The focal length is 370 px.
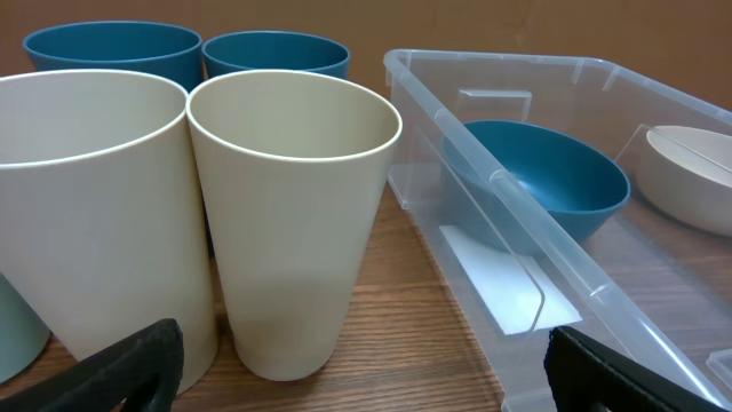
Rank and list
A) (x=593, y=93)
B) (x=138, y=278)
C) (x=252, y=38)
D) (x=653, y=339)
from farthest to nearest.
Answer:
(x=593, y=93) > (x=252, y=38) > (x=138, y=278) > (x=653, y=339)

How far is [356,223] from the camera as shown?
155mm

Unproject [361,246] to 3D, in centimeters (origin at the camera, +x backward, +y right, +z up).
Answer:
(-17.3, -0.3, -1.8)

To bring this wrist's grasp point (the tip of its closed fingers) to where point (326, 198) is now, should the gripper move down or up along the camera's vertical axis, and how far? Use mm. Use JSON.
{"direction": "up", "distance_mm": 37}

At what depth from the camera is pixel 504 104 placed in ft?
1.40

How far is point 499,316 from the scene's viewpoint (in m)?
0.22

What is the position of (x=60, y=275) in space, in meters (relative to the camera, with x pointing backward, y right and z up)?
(-0.138, -0.116, -0.025)

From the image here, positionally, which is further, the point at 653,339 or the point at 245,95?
the point at 245,95

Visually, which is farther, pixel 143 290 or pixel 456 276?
pixel 456 276

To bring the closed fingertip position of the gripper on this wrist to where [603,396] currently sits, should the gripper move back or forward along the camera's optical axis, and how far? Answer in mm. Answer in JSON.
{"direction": "back", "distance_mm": 21}

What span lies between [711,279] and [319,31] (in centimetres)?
52.9

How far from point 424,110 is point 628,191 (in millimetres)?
193

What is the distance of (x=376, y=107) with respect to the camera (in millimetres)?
177

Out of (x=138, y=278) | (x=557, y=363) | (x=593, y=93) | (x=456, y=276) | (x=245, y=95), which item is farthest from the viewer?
(x=593, y=93)

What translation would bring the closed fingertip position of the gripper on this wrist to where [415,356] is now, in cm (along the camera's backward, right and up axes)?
(-15.7, 3.4, -6.8)

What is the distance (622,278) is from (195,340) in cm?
34.9

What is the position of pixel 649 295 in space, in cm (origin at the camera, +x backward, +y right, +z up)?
(-31.7, 24.3, -7.6)

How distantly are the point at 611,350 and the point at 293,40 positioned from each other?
0.26m

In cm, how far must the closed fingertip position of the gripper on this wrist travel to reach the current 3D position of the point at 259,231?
7.0

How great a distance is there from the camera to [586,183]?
1.224 feet

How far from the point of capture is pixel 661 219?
0.37 metres

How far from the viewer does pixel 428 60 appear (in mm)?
396

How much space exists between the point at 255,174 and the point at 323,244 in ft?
0.13

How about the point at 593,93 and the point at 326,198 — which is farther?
the point at 593,93

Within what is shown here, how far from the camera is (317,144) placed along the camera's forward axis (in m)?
0.20

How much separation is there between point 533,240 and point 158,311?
0.568 feet

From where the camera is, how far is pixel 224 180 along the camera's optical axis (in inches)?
5.38
